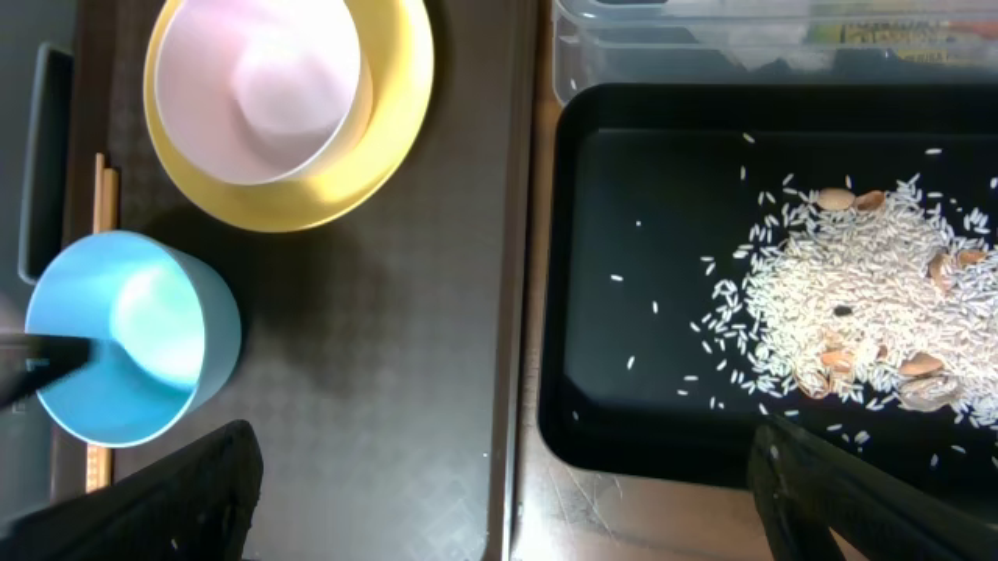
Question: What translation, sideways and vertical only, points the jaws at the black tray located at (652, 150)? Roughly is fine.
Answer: right: 85 mm / up: 20 mm

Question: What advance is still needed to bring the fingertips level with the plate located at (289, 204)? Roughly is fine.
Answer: 224 mm

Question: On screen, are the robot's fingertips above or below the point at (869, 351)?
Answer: below

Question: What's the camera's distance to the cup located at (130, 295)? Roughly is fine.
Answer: 324 mm

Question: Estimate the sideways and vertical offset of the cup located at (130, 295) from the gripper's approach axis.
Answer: left: 237 mm / down: 74 mm

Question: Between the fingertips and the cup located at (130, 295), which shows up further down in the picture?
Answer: the fingertips

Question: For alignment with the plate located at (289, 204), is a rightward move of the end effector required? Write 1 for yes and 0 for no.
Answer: 0

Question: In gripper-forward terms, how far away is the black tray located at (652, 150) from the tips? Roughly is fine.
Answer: 210 mm

